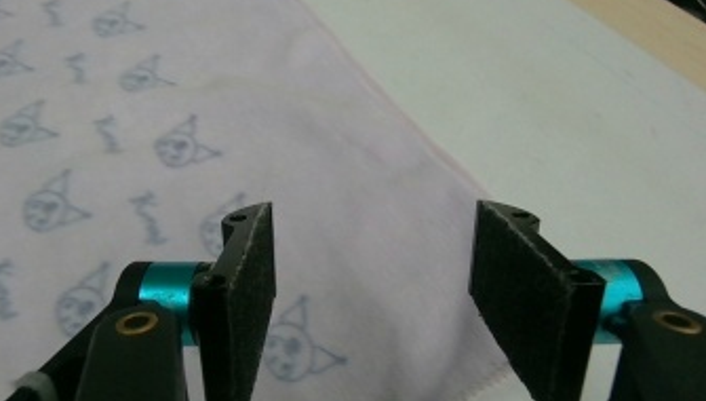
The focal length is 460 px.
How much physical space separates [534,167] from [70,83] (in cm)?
22.6

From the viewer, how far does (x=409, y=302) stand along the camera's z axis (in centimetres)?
16.4

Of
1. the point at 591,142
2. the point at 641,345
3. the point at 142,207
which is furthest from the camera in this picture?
the point at 591,142

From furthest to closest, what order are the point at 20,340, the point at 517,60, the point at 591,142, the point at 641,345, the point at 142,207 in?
the point at 517,60 → the point at 591,142 → the point at 142,207 → the point at 20,340 → the point at 641,345

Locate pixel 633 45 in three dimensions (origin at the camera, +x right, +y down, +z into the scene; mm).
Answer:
(143, -79, 246)

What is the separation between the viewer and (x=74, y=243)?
0.577 ft

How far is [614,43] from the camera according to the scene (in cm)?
24.6

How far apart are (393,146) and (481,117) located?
0.046m

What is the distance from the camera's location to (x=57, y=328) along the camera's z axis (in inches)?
6.19

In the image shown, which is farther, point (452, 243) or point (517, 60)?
point (517, 60)

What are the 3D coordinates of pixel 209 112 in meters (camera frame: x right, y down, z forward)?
(-0.068, -0.041, 0.213)

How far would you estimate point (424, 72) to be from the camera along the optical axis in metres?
0.232

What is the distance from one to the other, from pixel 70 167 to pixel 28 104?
0.052m

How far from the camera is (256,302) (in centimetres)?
8.6

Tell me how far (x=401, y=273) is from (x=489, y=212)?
0.249 ft

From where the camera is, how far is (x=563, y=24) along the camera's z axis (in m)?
0.254

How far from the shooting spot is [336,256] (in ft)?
0.567

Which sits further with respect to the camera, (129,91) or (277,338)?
(129,91)

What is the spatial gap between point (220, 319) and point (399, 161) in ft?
0.454

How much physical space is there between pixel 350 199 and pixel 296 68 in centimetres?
8.2

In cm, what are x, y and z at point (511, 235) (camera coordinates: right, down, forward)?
(3.0, 0.7, 8.9)

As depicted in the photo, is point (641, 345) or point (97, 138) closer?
point (641, 345)

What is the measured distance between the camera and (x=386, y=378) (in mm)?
149
